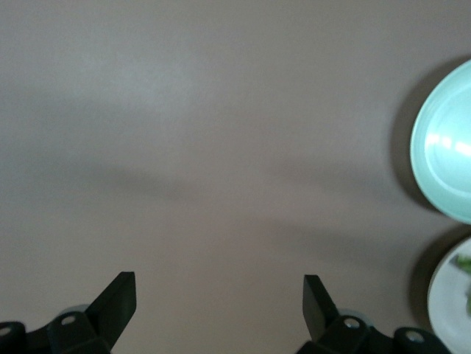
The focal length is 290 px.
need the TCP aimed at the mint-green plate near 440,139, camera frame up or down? Up, as the camera sees it.
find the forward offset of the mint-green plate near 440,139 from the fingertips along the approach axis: Looks like 0.189 metres.
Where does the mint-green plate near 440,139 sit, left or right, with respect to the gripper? I'd say right.
